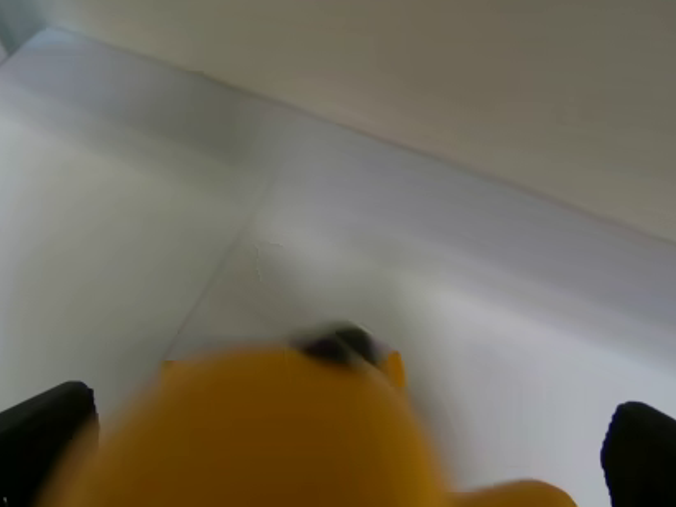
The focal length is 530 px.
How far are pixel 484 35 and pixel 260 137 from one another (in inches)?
4.26

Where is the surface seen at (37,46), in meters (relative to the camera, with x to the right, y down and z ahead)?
(-0.159, -0.109, 0.278)

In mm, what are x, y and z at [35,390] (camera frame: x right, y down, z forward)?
(-106, 48, 182)

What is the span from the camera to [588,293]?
214mm

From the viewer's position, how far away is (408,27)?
20.0cm

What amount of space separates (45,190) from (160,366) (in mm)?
101

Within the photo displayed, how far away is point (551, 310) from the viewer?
20.9cm

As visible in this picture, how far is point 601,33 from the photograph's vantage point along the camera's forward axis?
0.174 meters

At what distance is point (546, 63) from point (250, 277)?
0.133 metres

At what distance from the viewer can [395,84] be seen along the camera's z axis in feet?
0.731

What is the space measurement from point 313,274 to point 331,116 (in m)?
0.084

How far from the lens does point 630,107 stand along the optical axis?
7.46 inches

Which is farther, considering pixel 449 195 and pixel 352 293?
pixel 449 195

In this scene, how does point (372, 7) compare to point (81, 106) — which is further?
point (81, 106)

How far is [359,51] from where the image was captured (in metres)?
0.218

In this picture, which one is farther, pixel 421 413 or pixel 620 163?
pixel 620 163

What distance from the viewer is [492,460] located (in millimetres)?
177

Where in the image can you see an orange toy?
(247,458)

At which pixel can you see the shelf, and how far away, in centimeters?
[106,213], 22.4 centimeters
